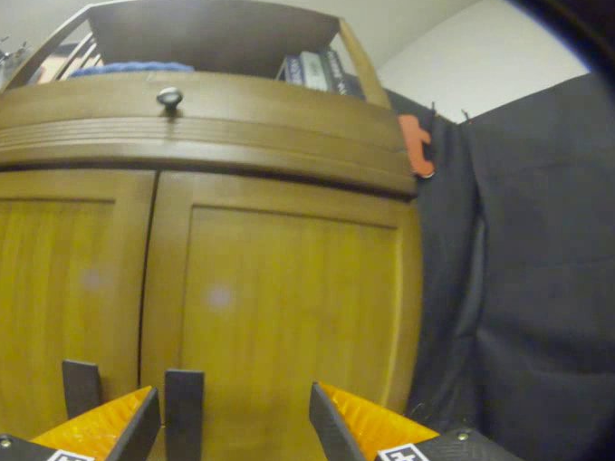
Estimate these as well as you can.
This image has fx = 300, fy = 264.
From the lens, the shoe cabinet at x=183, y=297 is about 19.7 cm away.
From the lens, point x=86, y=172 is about 18.8 cm away.
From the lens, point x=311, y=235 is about 24.9 cm away.
